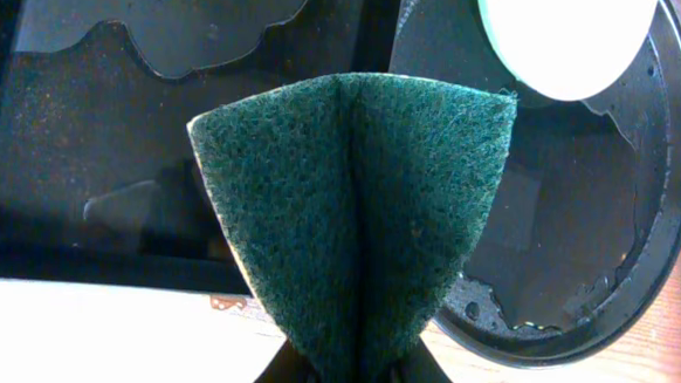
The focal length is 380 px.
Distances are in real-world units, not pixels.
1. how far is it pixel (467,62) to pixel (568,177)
5.5 in
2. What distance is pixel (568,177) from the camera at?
12.7 in
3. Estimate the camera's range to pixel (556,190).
12.5 in
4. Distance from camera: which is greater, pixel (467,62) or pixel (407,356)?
pixel (467,62)
